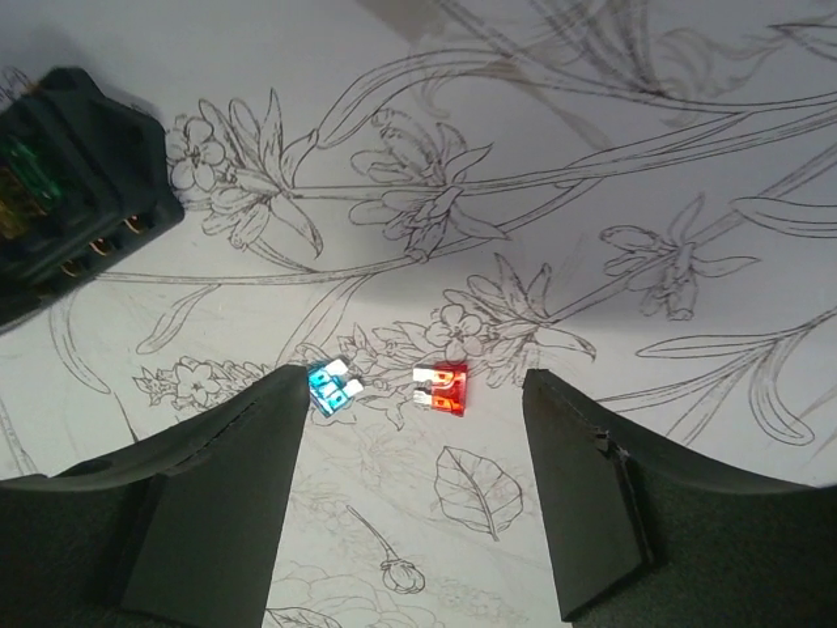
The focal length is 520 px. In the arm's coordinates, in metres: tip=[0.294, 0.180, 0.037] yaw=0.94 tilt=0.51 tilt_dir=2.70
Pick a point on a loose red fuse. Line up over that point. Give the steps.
Loose red fuse: at (441, 389)
Spot straight below the gripper: (415, 337)
Offset right in the picture ≈ 0.009 m
Offset up in the picture ≈ -0.019 m
Picture right, in the arm's axes = (cos(yaw), sin(yaw)) = (cos(0.94), sin(0.94)) = (0.590, 0.808)
Picture up, in the arm's axes = (-sin(yaw), cos(yaw)) = (-0.808, 0.590)
Move = offset right · picture right + offset up · picture up = 0.009 · (0.590, 0.808) + (-0.019) · (-0.808, 0.590) = (0.021, -0.004) m
Goal = tip + move = (0.294, 0.180) + (0.021, -0.004) = (0.315, 0.176) m
Length of the move = √(0.021² + (-0.004)²) = 0.021 m
Lined up before the move (within 0.02 m)? 0.021 ≥ 0.02, so no
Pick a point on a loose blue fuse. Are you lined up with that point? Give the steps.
Loose blue fuse: at (334, 389)
Spot straight below the gripper: (415, 337)
Offset right in the picture ≈ -0.030 m
Offset up in the picture ≈ -0.022 m
Picture right, in the arm's axes = (cos(yaw), sin(yaw)) = (cos(0.94), sin(0.94)) = (0.590, 0.808)
Picture up, in the arm's axes = (-sin(yaw), cos(yaw)) = (-0.808, 0.590)
Move = offset right · picture right + offset up · picture up = -0.030 · (0.590, 0.808) + (-0.022) · (-0.808, 0.590) = (0.000, -0.037) m
Goal = tip + move = (0.294, 0.180) + (0.000, -0.037) = (0.294, 0.143) m
Length of the move = √(0.000² + (-0.037)²) = 0.037 m
Lined up (within 0.02 m)? 0.037 ≥ 0.02, so no
